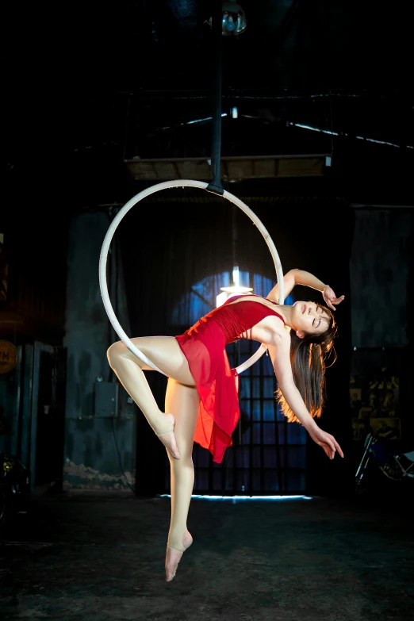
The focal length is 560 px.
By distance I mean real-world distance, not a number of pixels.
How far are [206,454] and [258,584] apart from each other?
12.7 feet

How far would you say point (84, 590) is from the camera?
161 inches

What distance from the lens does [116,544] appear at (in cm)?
540

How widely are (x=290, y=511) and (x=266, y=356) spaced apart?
6.95ft

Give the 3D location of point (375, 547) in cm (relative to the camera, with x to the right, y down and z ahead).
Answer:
(159, 224, 528)

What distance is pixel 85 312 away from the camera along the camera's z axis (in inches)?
351

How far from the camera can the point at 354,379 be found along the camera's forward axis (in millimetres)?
8383

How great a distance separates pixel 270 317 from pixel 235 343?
5.36 metres

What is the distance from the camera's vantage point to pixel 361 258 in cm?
867

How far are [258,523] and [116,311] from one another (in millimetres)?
3953

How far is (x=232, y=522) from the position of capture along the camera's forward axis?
21.1ft

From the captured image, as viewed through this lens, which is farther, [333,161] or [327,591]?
[333,161]

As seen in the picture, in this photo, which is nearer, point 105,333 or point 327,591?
point 327,591

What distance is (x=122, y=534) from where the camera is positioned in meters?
5.80

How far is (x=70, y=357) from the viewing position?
8.83 metres

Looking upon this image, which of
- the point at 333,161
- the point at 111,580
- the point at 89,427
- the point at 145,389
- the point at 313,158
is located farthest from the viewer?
the point at 89,427

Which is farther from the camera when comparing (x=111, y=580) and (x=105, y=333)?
(x=105, y=333)

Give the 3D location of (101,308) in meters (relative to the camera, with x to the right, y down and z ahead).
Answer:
(-1.67, -0.04, 8.86)

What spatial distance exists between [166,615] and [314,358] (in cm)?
203

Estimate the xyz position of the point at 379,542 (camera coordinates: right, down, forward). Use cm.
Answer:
(169, 227, 545)

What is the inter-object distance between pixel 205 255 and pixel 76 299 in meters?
2.28

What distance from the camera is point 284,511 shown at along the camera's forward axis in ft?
23.1

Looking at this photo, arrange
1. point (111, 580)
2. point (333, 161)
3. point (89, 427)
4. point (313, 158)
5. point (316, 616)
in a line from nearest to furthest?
1. point (316, 616)
2. point (111, 580)
3. point (313, 158)
4. point (333, 161)
5. point (89, 427)
